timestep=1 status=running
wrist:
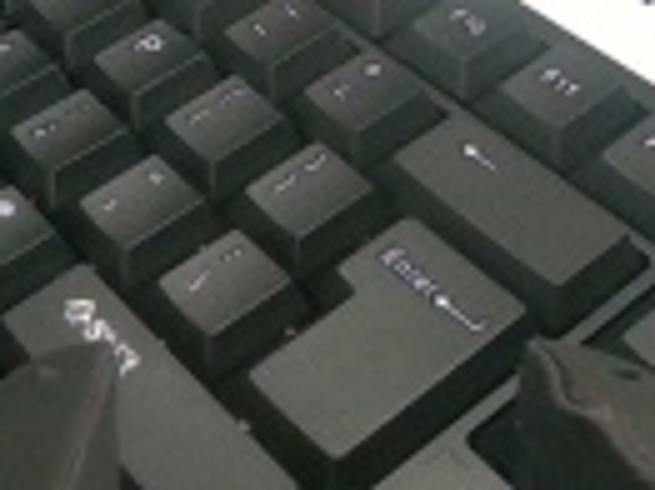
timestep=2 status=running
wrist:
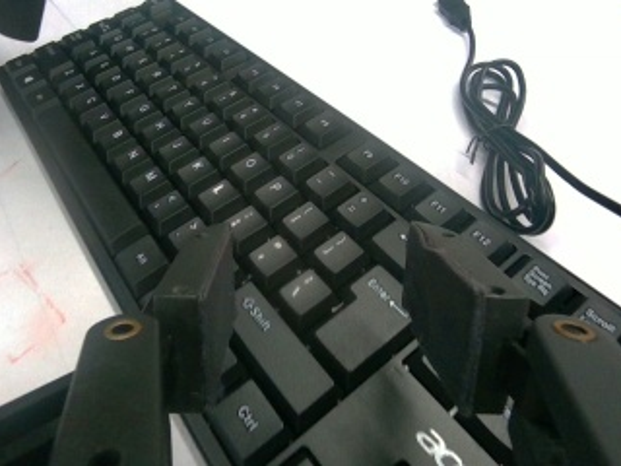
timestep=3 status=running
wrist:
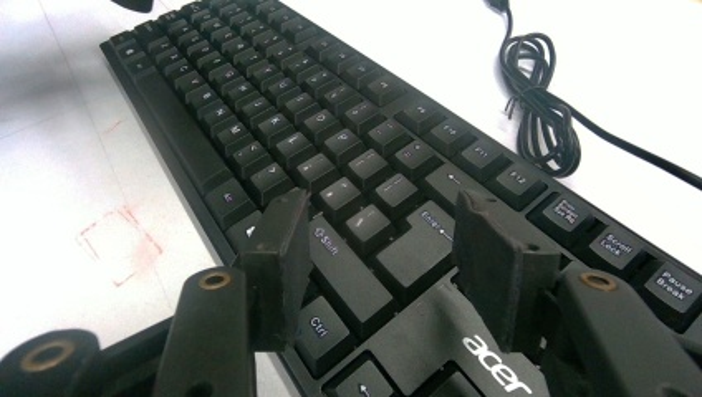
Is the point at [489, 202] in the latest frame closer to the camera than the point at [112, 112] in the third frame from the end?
yes
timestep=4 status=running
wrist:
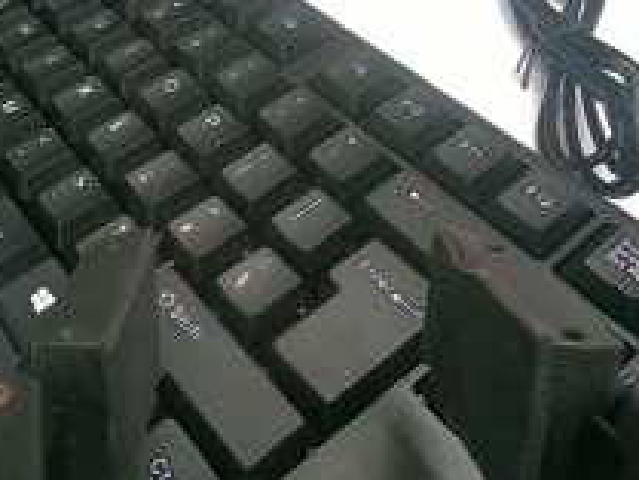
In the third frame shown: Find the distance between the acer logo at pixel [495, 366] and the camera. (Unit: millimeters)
111
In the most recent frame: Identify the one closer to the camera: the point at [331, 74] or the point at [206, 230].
point at [206, 230]
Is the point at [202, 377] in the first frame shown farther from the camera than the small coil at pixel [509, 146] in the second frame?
no
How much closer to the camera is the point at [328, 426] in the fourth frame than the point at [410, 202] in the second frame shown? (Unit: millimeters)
41
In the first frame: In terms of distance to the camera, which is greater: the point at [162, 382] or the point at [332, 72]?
point at [332, 72]
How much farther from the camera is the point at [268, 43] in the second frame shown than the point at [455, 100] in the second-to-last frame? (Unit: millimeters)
64
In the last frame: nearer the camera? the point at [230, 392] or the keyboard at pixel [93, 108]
point at [230, 392]
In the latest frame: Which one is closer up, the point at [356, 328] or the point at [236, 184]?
point at [356, 328]
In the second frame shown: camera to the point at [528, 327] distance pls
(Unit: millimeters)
73
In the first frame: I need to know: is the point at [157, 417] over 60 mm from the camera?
yes
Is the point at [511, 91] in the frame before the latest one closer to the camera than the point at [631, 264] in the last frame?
no
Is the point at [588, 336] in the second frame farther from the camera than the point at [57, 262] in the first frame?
no
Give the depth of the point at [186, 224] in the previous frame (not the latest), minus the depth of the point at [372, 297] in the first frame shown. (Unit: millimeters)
34
